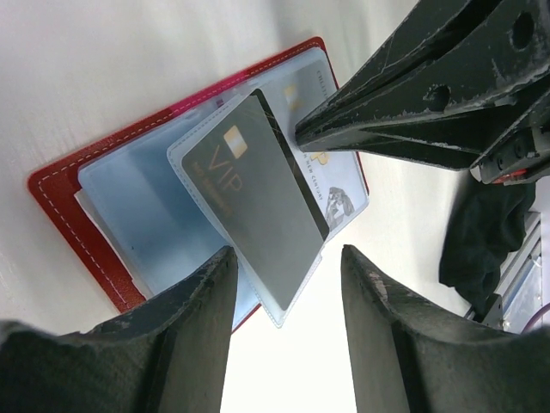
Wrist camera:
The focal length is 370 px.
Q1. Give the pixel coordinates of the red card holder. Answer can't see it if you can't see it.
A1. 78,202

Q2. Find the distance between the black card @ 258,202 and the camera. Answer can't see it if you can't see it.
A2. 16.6 centimeters.

